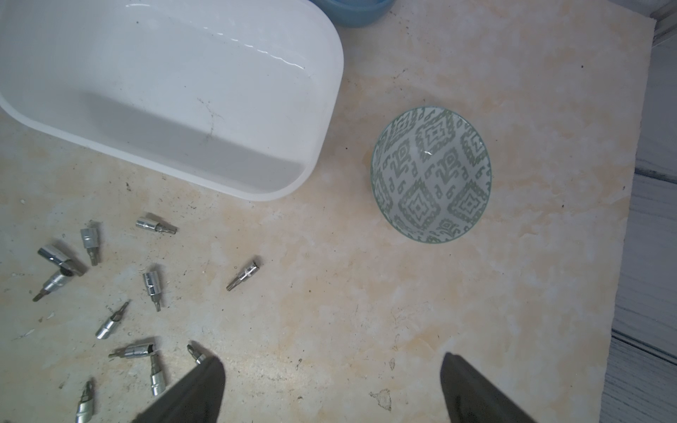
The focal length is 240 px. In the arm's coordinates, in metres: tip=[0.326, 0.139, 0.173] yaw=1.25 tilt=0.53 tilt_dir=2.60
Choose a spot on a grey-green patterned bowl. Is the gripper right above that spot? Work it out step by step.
Grey-green patterned bowl: pixel (432, 176)
Where the gripper would land: (316, 282)
Gap right in the image ~ 0.126 m
Gap up in the image ~ 0.108 m
Image right, in the arm's axes = (cos(yaw), sin(yaw)) = (cos(1.25), sin(1.25)) = (0.315, 0.949)
Image up, in the arm's axes = (-sin(yaw), cos(yaw)) = (-0.949, 0.315)
Move = gap right * image right + gap up * image up = 0.126 * (0.315, 0.949) + 0.108 * (-0.949, 0.315) = (-0.063, 0.154) m
Goal = tip + move = (0.326, 0.139) + (-0.063, 0.154) = (0.263, 0.293) m
Distance to move = sqrt((-0.063)**2 + 0.154**2) = 0.166 m
Lined up (within 0.02 m)? 0.166 >= 0.02, so no
